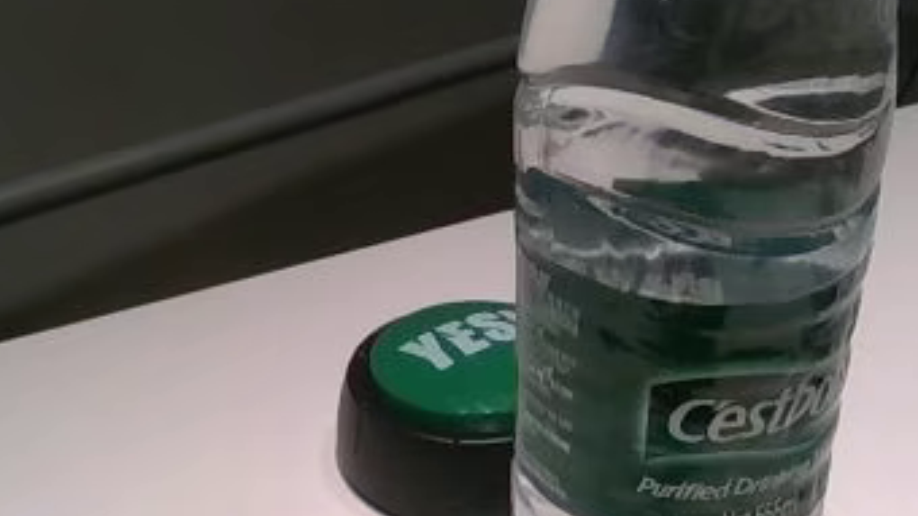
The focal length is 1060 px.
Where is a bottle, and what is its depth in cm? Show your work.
Pixel: (708, 49)
Opposite edges: (516, 205), (872, 207)
Apparent span = √((872 − 516)² + (207 − 205)²) = 356 px
Physical span ≈ 6.0 cm
Depth = focal length × physical span / apparent span = 1060 × 6.0 / 356 = 17.9 cm
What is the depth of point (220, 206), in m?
0.938
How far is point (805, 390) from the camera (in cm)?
18.6
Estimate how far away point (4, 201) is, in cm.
64.9
